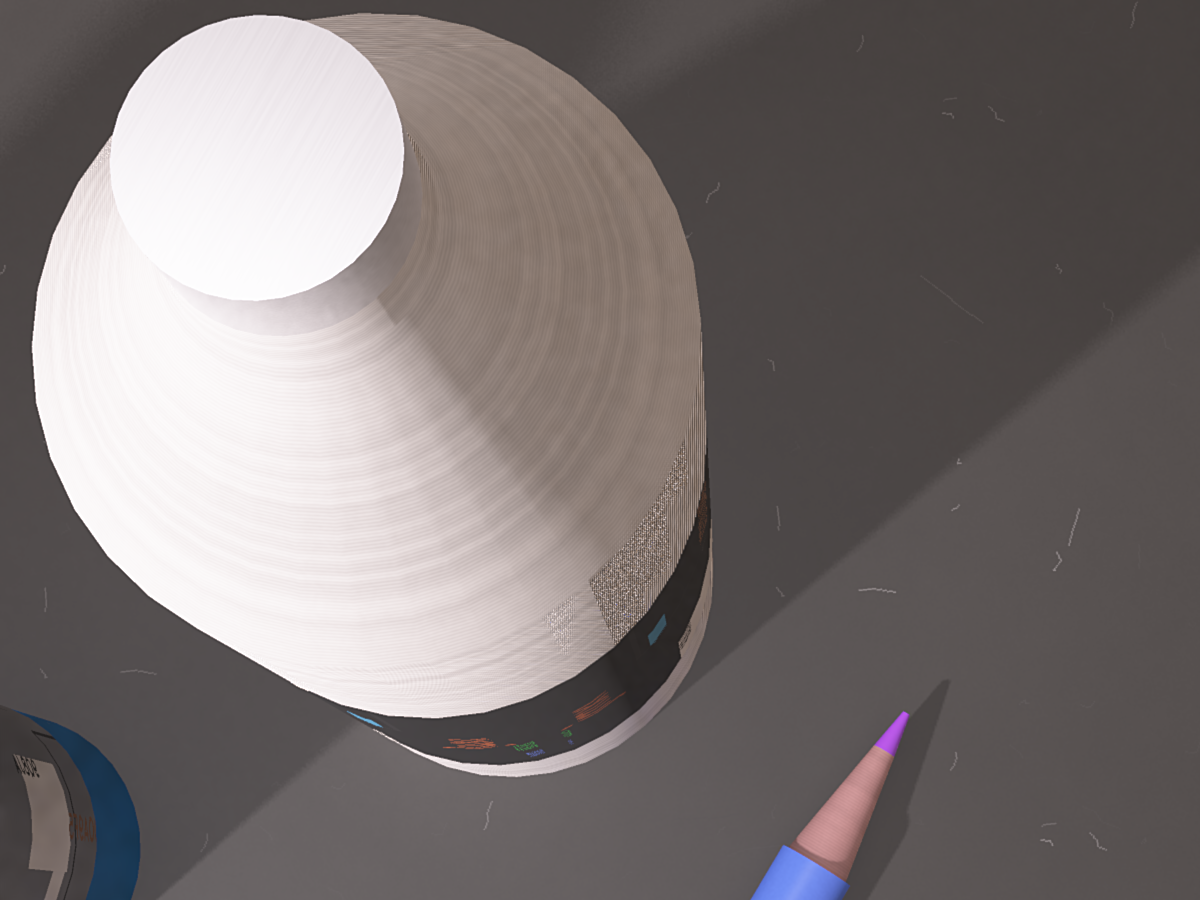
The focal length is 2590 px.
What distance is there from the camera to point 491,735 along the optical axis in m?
0.449

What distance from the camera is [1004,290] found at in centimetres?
57.4

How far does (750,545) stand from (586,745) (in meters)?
0.067

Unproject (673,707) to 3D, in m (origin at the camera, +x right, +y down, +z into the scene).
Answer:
(0.016, 0.056, 0.561)

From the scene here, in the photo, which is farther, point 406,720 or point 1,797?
point 1,797

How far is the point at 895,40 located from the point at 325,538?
12.24 inches

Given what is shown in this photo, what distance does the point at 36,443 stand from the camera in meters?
0.578

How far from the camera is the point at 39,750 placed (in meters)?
0.500

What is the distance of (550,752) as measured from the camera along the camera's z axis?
20.06 inches

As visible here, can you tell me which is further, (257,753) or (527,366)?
(257,753)

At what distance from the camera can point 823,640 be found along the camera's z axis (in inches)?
22.11

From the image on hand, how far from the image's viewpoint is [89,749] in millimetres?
554

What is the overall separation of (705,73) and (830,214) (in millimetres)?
43

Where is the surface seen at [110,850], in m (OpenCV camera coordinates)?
(-0.101, 0.082, 0.533)

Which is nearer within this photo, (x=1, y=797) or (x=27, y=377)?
(x=1, y=797)

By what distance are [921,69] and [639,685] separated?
0.176 m

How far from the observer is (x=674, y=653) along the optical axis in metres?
0.501
